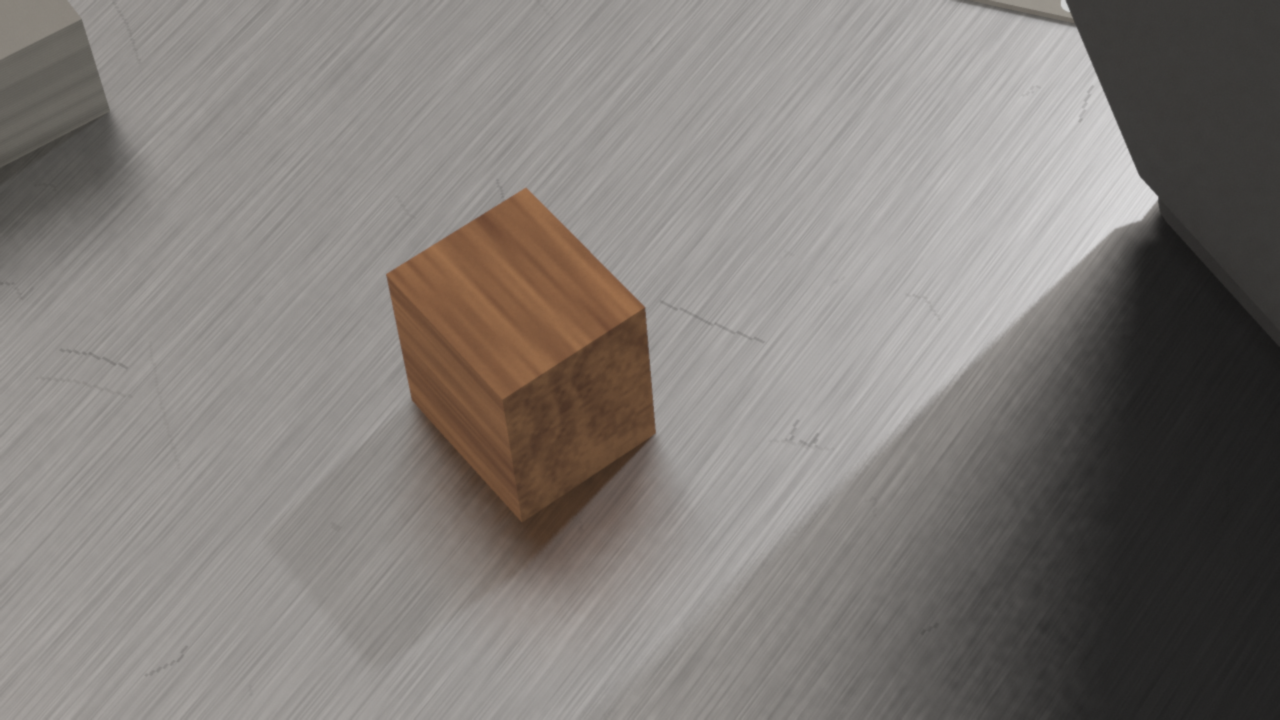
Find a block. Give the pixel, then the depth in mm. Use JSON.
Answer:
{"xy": [524, 352], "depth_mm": 518}

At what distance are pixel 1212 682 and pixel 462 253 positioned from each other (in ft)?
0.523

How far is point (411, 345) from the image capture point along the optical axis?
54.3 centimetres

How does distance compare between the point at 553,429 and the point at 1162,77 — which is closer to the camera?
the point at 1162,77

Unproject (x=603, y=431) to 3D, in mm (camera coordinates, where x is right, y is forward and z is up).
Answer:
(-7, 543, -14)

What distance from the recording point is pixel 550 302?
525mm

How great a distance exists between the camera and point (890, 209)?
0.586m

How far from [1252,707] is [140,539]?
0.695ft

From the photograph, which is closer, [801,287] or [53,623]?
[53,623]

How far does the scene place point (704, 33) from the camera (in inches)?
24.31

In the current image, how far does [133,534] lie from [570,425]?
8.9cm

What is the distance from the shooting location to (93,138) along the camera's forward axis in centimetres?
60.9

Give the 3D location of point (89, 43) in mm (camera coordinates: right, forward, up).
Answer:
(-121, 625, 70)

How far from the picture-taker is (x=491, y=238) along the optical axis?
0.535 m

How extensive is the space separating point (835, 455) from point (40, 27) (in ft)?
0.617

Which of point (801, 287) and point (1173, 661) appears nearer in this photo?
point (1173, 661)

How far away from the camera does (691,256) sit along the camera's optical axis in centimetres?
58.2

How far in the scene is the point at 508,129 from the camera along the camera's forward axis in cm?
60.4
